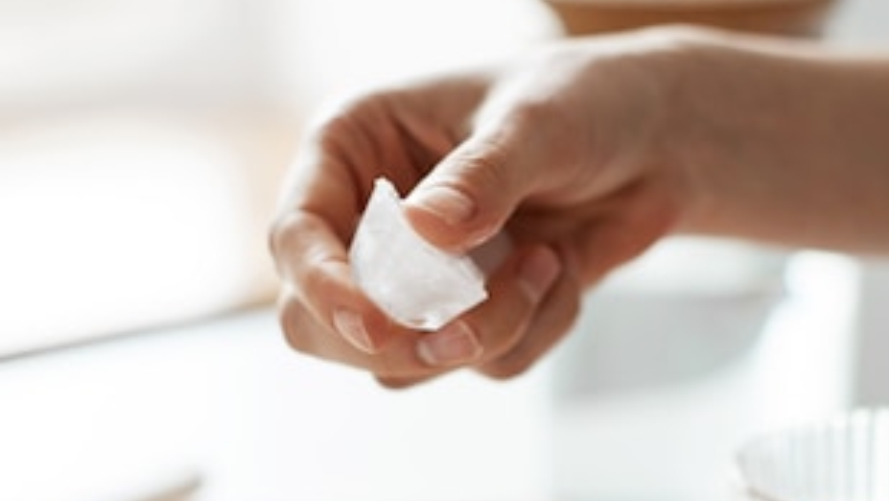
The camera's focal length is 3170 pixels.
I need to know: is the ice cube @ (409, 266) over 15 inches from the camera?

yep

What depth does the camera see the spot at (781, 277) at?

Approximately 107.6 centimeters.

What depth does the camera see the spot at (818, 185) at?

90.7 centimeters, roughly.

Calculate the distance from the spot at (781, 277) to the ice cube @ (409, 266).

About 39.0 centimeters.

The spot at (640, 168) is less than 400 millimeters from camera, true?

nope

